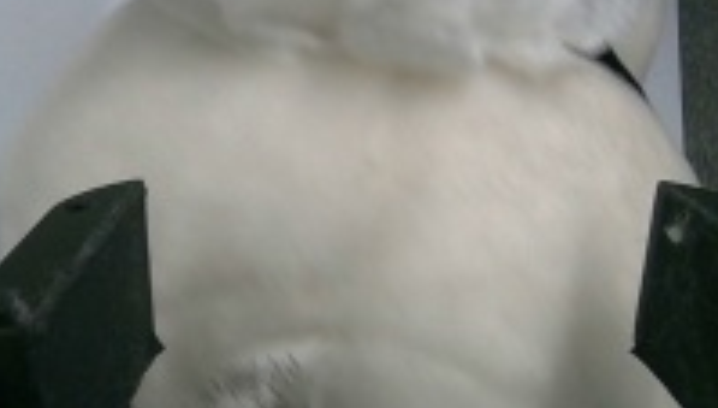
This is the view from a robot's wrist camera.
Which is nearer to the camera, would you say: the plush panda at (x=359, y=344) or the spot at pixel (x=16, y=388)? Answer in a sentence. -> That's the spot at pixel (x=16, y=388).
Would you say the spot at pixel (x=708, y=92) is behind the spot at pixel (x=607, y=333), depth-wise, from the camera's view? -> Yep
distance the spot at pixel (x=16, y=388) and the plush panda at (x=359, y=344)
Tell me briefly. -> Roughly 5.7 cm in a straight line.
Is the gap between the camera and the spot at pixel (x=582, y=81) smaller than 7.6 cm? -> Nope
